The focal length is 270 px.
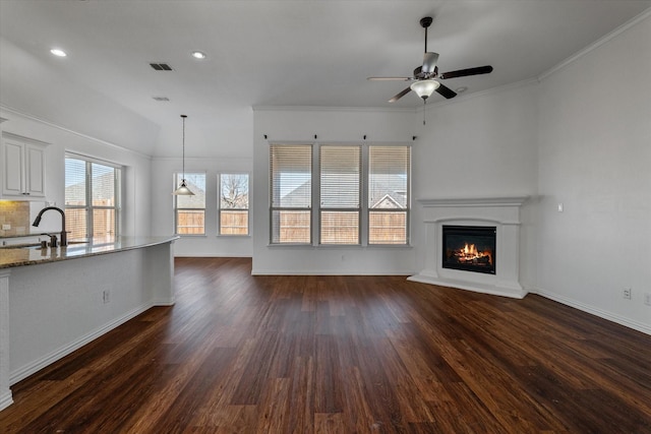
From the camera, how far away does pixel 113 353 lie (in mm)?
2438

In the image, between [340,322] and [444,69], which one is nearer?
[340,322]

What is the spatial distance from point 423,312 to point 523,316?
1183mm

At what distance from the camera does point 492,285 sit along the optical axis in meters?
4.42

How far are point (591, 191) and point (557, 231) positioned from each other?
2.32 feet

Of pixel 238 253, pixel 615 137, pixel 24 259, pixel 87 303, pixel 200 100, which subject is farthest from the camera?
pixel 238 253

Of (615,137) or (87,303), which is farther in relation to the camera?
(615,137)

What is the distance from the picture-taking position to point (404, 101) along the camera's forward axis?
5051 mm

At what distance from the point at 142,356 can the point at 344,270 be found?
12.0 feet

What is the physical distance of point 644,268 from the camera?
2.91 metres

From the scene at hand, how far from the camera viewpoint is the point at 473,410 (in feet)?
5.73

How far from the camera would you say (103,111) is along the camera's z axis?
17.1ft

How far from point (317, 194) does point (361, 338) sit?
3.25 meters

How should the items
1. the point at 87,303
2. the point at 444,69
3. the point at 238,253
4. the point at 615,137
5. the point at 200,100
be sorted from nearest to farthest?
the point at 87,303 → the point at 615,137 → the point at 444,69 → the point at 200,100 → the point at 238,253

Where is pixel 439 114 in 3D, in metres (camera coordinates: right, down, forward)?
(2.16, -1.94, 5.13)

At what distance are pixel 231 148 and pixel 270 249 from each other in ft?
11.8

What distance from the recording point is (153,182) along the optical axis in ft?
25.3

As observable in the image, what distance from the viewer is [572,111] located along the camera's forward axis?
12.2 feet

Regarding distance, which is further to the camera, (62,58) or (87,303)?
(62,58)

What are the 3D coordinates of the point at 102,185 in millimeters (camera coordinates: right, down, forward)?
(-5179, -731, 6305)

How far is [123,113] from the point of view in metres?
5.62

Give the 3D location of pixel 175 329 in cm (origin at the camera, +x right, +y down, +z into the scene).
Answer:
(-162, 122, 293)

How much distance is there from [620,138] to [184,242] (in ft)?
29.3
